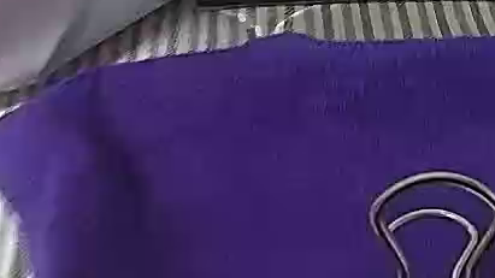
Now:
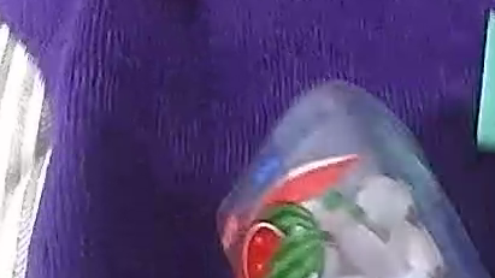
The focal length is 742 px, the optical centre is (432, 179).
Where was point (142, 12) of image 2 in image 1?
[101, 194]
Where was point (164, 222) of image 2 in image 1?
out of view
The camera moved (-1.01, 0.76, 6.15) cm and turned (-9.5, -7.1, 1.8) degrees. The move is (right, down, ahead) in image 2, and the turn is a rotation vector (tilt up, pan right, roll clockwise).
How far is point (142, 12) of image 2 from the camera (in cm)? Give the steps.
In image 1: (101, 194)
Lens distortion: too large to triangulate
Estimated depth ≈ 13.6 cm
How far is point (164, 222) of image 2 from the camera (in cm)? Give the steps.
In image 1: out of view, so can't triangulate
Estimated depth ≈ 12.3 cm
